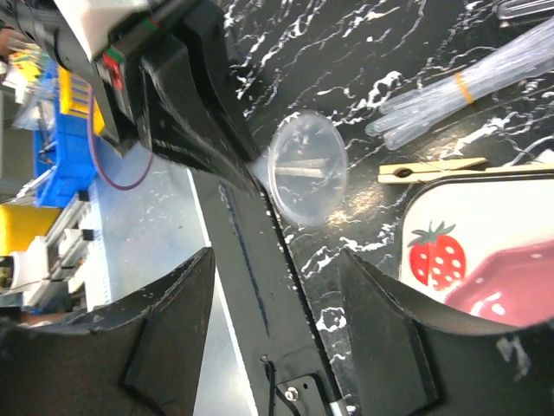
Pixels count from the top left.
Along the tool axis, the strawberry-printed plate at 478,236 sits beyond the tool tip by 3.2 in.
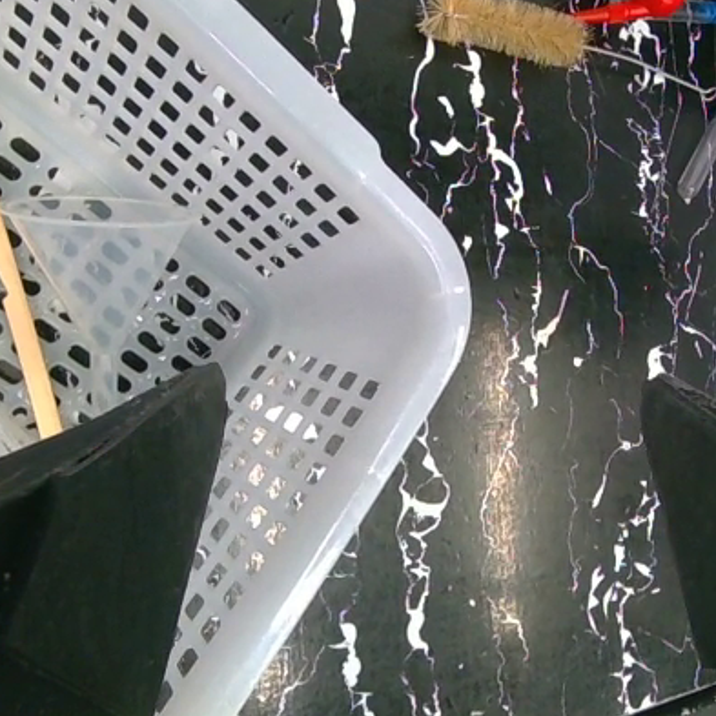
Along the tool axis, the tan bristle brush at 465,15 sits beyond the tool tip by 9.4 in.
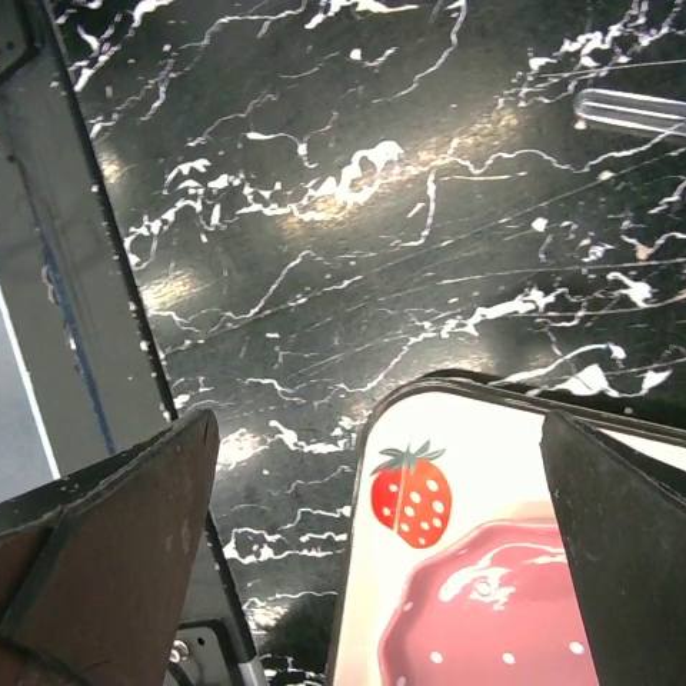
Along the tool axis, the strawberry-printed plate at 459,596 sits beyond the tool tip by 0.3 in.
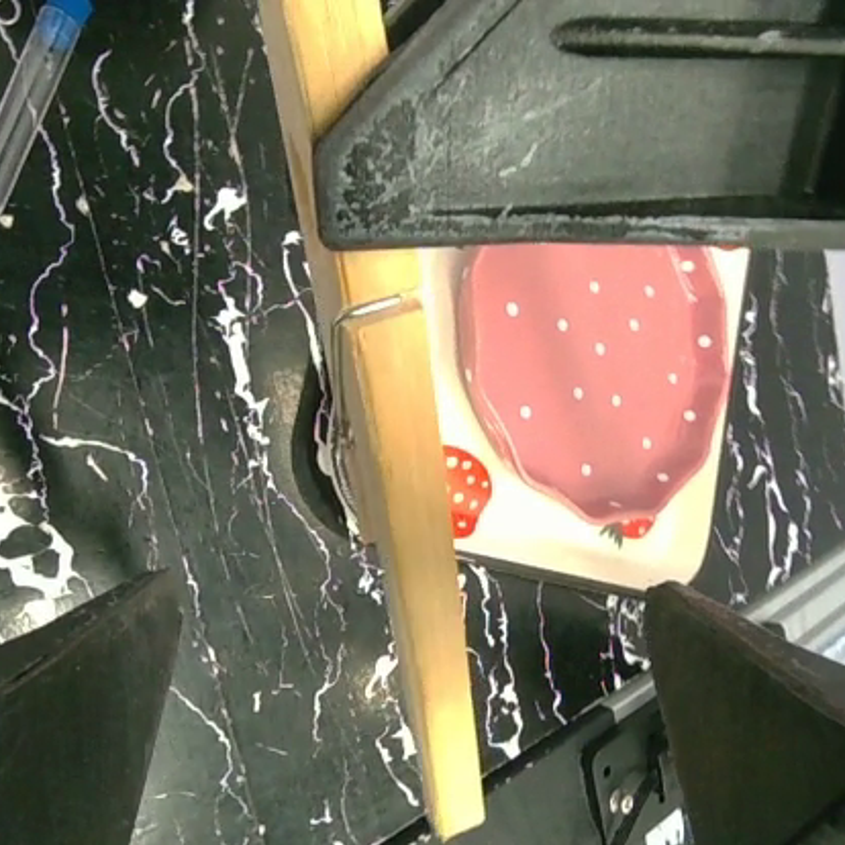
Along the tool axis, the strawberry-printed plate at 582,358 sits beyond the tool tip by 9.6 in.
